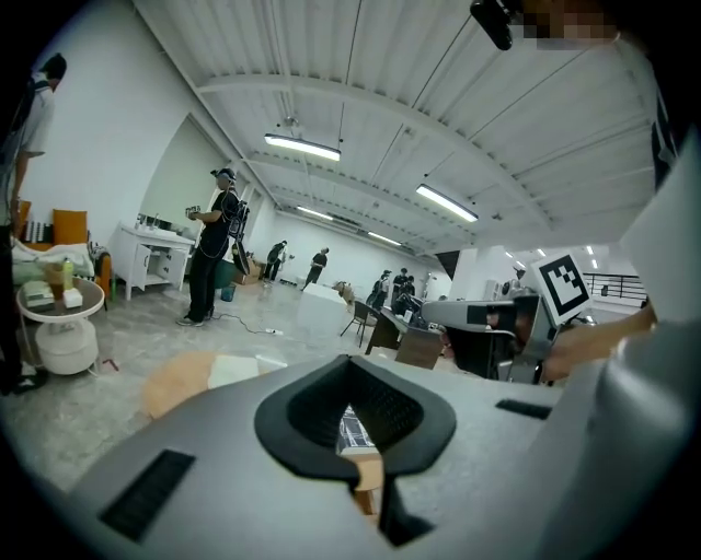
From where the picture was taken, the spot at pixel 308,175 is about 299 cm away.
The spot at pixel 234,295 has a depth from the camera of 274 cm.
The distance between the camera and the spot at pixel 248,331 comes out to 176 cm.
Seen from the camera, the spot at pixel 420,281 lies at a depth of 508 cm.
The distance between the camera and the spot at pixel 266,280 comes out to 483 cm.
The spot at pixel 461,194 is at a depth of 231 cm.
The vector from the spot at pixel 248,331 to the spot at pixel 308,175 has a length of 303 cm.
